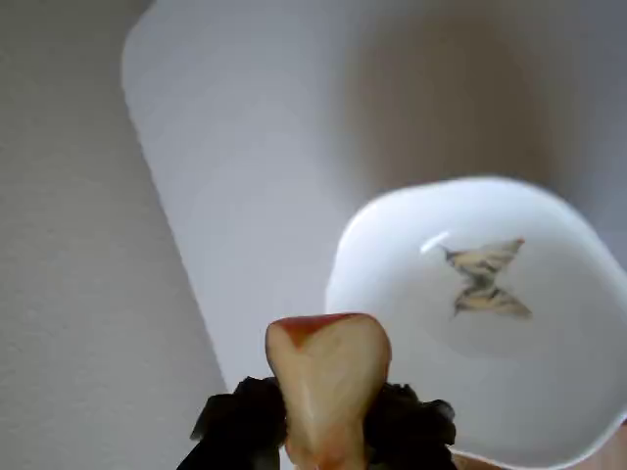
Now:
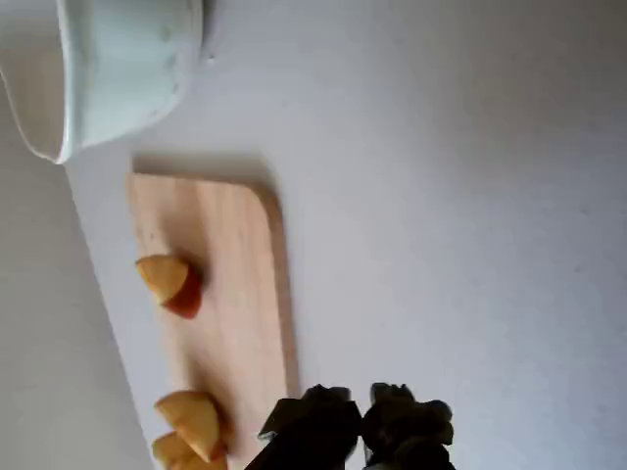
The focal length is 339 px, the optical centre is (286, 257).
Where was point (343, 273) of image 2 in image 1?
out of view
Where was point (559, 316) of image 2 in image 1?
out of view
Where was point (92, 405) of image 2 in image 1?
out of view
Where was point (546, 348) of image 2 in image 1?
out of view
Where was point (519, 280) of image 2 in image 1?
out of view
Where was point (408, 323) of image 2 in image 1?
out of view
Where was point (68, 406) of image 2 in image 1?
out of view
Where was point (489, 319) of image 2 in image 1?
out of view
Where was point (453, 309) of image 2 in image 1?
out of view
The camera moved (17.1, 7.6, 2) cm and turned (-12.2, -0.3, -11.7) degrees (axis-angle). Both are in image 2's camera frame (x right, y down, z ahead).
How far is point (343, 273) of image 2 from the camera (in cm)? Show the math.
Same point in image 1: out of view, so can't triangulate
Estimated depth ≈ 14.7 cm
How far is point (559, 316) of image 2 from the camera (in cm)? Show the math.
Same point in image 1: out of view, so can't triangulate
Estimated depth ≈ 9.8 cm
